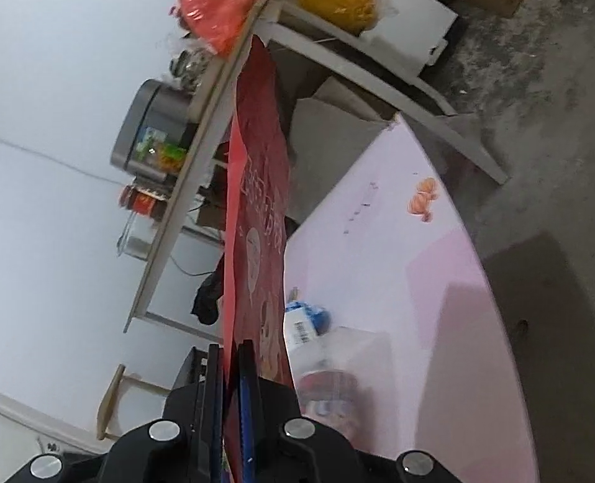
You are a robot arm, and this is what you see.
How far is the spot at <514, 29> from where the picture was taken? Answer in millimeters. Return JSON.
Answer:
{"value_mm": 972}
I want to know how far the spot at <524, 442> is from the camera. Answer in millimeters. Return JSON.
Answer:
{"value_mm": 166}
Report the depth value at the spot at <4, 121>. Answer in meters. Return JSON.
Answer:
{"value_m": 2.110}
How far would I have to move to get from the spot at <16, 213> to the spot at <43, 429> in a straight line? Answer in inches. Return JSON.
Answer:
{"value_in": 53.1}
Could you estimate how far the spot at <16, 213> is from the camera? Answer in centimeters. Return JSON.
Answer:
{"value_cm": 190.4}
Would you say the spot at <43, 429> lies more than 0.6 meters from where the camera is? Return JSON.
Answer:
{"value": true}
